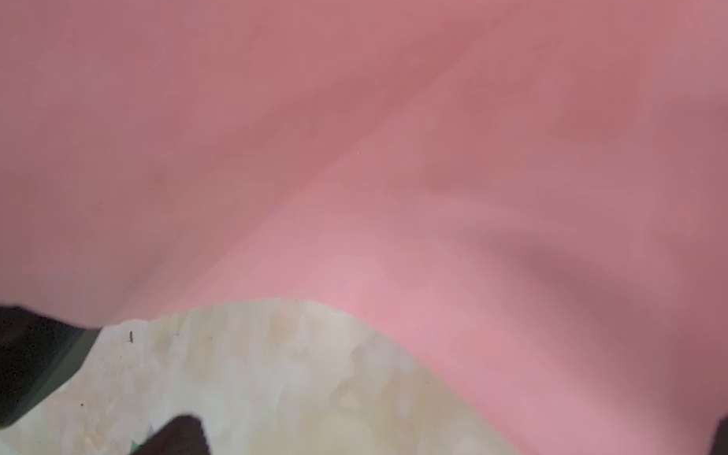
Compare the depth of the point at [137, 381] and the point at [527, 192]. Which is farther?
the point at [137, 381]
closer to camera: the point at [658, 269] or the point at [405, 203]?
the point at [658, 269]
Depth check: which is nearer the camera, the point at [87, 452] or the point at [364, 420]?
the point at [364, 420]
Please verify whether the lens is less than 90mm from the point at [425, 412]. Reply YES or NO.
NO
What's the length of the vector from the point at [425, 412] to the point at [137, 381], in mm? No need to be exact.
186mm
